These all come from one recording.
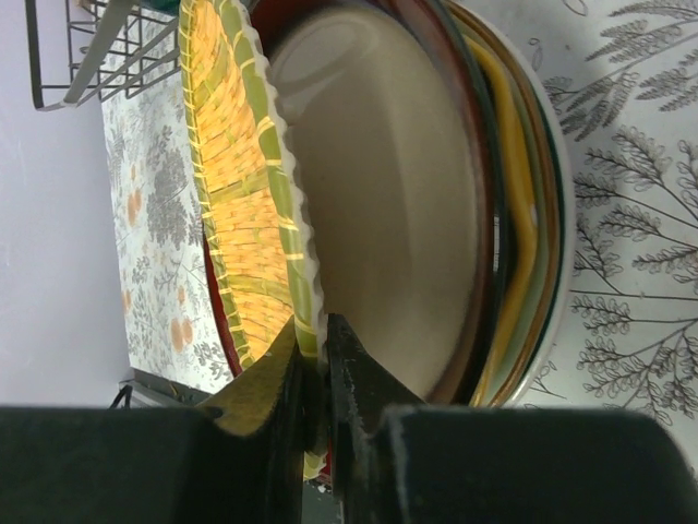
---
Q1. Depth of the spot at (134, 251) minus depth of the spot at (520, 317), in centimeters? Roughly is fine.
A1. 50

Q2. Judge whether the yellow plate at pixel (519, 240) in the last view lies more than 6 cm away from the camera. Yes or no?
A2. Yes

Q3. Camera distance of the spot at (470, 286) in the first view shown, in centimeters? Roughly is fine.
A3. 13

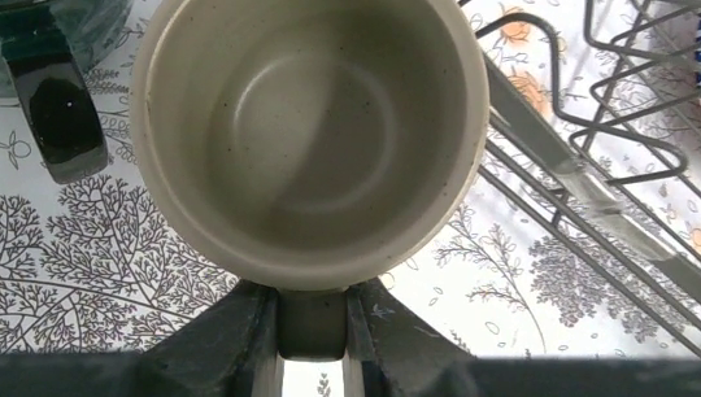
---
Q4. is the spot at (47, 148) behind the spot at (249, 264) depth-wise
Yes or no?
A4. Yes

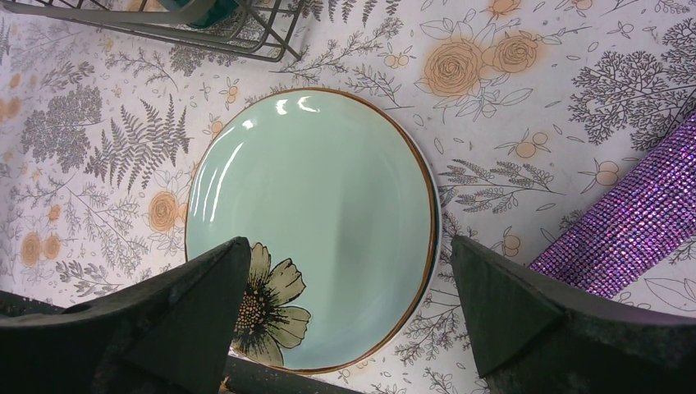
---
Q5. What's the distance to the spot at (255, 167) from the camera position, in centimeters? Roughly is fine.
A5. 28

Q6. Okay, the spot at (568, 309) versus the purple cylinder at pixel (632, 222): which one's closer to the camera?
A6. spot at (568, 309)

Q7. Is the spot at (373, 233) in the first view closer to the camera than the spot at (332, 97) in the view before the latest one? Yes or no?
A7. No

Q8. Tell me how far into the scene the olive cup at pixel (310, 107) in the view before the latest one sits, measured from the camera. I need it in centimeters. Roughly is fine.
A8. 14

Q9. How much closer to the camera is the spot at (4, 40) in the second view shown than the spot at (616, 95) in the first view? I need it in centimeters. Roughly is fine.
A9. 3

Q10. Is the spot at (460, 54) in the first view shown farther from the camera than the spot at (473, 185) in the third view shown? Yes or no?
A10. No

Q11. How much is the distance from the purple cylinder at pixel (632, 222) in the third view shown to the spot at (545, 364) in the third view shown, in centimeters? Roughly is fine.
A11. 14

